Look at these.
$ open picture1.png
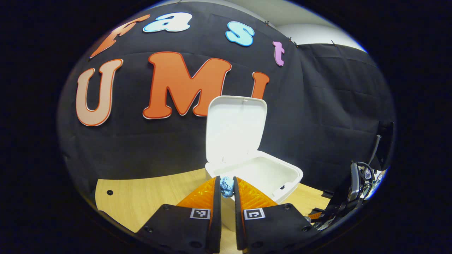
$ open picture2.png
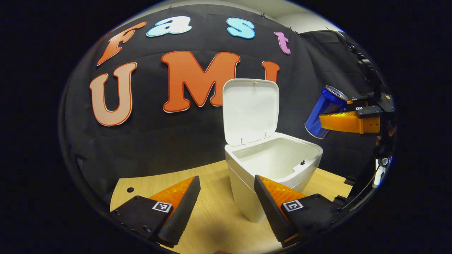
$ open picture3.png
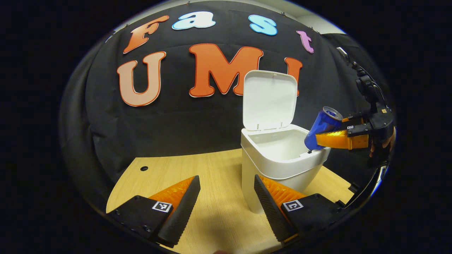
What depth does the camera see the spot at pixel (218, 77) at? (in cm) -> 46.9
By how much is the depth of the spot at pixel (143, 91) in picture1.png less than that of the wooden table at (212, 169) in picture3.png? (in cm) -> 24.7
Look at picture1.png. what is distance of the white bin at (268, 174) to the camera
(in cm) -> 32.2
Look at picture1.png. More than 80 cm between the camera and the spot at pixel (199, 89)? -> no
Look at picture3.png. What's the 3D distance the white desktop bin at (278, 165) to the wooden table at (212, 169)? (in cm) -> 46.6
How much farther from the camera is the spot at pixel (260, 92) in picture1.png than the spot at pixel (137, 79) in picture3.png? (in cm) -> 27.8
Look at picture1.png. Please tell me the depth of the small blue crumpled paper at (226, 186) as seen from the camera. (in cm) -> 11.5
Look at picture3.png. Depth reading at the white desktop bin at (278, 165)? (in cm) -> 16.6
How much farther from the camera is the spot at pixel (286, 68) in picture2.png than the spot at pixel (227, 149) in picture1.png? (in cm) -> 31.6
